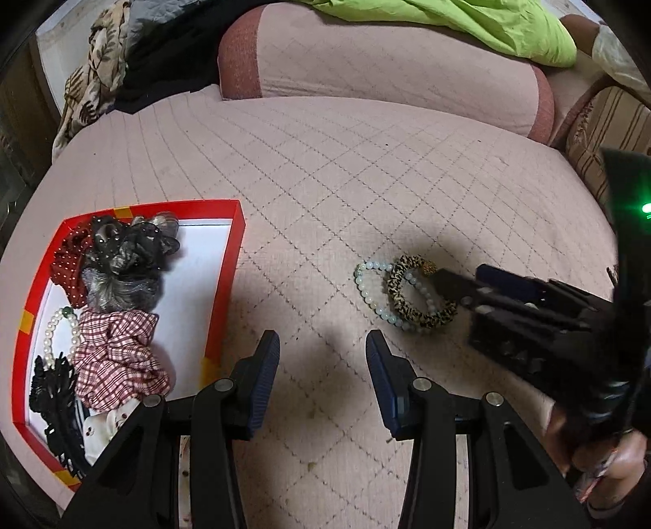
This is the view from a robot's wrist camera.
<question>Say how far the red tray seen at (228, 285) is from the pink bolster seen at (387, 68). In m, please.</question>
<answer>0.460 m</answer>
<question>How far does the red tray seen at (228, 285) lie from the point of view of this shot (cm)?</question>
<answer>17.0 cm</answer>
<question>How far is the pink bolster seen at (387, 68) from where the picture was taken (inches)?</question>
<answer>13.4 in</answer>
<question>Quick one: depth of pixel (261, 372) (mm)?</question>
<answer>88 mm</answer>
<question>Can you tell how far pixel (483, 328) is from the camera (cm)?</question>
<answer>9.0 cm</answer>
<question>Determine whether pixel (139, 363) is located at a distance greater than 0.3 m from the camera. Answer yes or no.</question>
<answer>no</answer>
